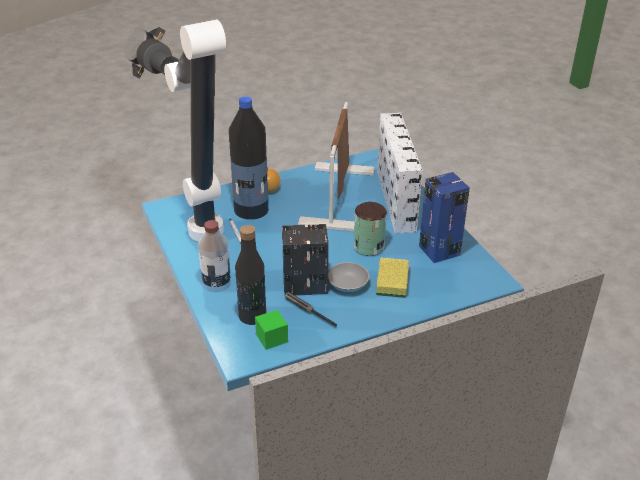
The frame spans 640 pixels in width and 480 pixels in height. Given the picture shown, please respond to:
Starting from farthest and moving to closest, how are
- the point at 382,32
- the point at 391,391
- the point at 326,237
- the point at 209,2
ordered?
1. the point at 209,2
2. the point at 382,32
3. the point at 326,237
4. the point at 391,391

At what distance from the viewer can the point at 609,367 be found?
2499 mm

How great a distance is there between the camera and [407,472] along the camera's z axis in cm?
168.9

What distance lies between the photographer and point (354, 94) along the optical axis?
3928 mm

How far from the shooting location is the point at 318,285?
1.798 m

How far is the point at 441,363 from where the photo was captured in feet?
4.997

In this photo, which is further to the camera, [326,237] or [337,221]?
[337,221]

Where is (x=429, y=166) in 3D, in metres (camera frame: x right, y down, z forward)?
(0.458, -0.308, 3.414)

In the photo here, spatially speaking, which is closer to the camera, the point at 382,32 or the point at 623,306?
the point at 623,306

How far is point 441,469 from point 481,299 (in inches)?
14.82

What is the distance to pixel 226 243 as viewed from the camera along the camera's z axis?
1.768 metres

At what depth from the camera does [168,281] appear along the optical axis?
2812 mm

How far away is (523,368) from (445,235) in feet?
1.208

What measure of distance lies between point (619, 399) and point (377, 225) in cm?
104.3

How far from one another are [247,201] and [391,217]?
1.179 feet

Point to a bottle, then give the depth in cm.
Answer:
(248,162), 193.8 cm

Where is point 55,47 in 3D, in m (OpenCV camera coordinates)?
(-1.406, -1.024, 4.338)

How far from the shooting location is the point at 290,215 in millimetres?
2054
